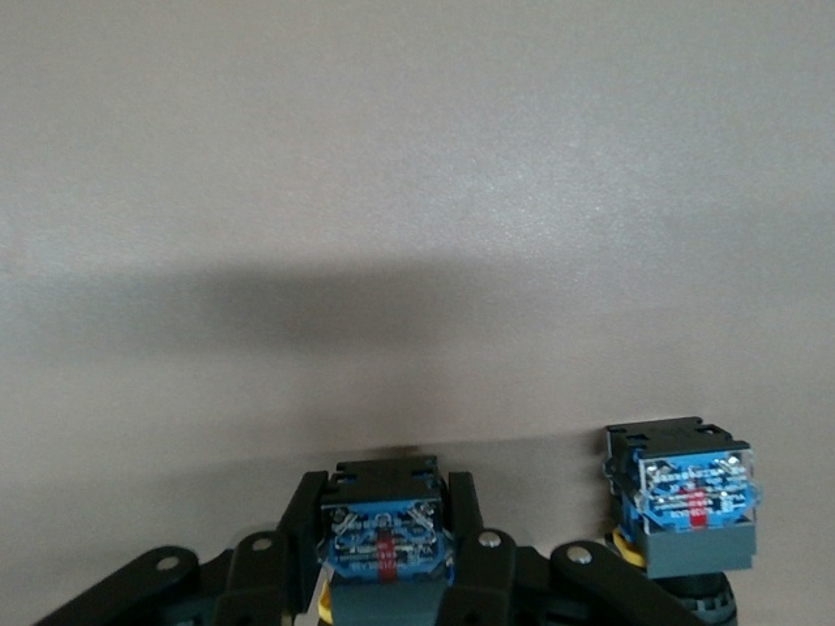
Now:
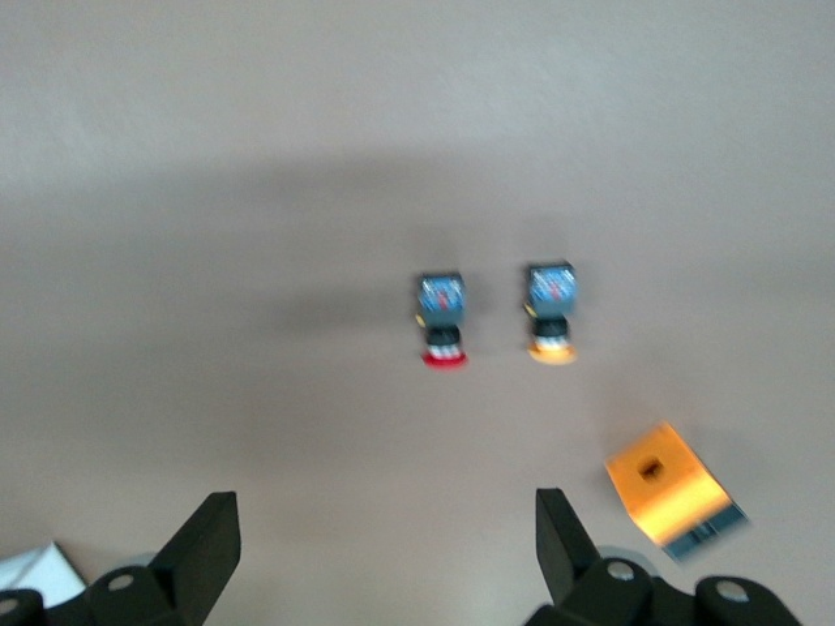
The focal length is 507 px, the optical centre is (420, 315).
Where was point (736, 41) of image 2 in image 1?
out of view
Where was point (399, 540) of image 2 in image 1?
out of view
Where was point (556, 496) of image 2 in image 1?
on the gripper
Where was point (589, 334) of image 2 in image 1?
[757, 594]
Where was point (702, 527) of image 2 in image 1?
out of view
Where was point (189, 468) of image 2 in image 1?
out of view
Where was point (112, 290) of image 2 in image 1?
out of view
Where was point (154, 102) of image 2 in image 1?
out of view
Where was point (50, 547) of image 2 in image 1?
out of view
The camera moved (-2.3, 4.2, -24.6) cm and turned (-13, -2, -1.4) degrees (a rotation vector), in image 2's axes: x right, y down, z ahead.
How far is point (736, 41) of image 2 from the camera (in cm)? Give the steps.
Same point in image 1: out of view, so can't triangulate
Depth by eye ≈ 35.4 cm
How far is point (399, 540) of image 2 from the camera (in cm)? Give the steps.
Same point in image 1: out of view, so can't triangulate
Depth by eye ≈ 52.3 cm
